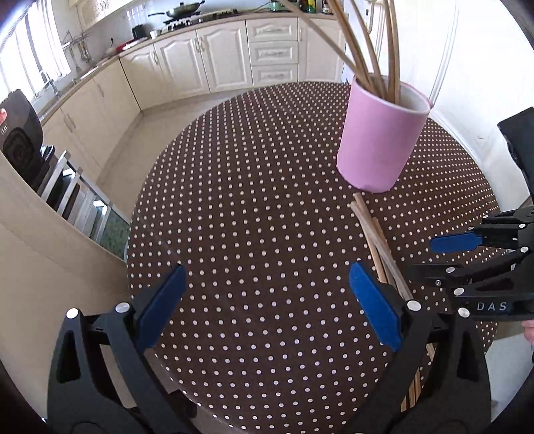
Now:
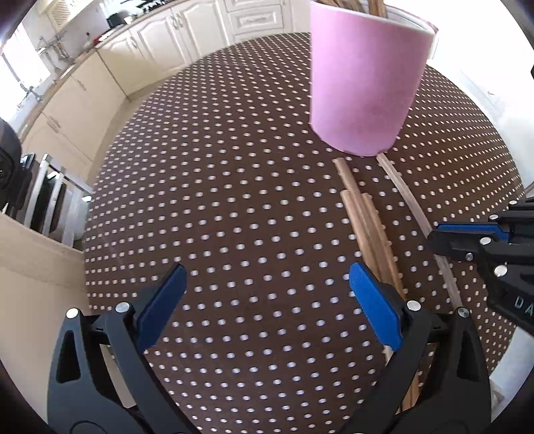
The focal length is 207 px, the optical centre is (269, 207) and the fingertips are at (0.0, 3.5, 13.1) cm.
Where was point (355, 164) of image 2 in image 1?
[368, 199]
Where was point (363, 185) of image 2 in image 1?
[374, 216]
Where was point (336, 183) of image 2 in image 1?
[354, 213]
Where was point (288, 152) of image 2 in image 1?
[318, 186]
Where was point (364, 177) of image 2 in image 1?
[374, 210]
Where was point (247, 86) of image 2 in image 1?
[277, 126]
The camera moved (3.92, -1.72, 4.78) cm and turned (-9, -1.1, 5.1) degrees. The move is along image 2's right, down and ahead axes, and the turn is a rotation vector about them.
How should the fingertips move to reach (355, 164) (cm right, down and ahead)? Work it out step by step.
In image 1: (368, 199)
Lens distortion: too large to triangulate
Estimated depth ≈ 14.4 cm
Right of the camera ≈ 6.5 cm
Down from the camera ≈ -3.2 cm
From the fingertips = (right, down, depth) − fingertips = (6.5, -3.2, 14.4) − (0.0, 3.5, 13.1) = (6.5, -6.7, 1.3) cm
If I closed now, would that point be between the fingertips? no
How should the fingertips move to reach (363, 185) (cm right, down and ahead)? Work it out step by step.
In image 1: (374, 216)
Lens distortion: too large to triangulate
Estimated depth ≈ 13.6 cm
Right of the camera ≈ 6.7 cm
Down from the camera ≈ -1.5 cm
From the fingertips = (right, down, depth) − fingertips = (6.7, -1.5, 13.6) − (0.0, 3.5, 13.1) = (6.7, -5.0, 0.5) cm
If I closed now, would that point be between the fingertips? no
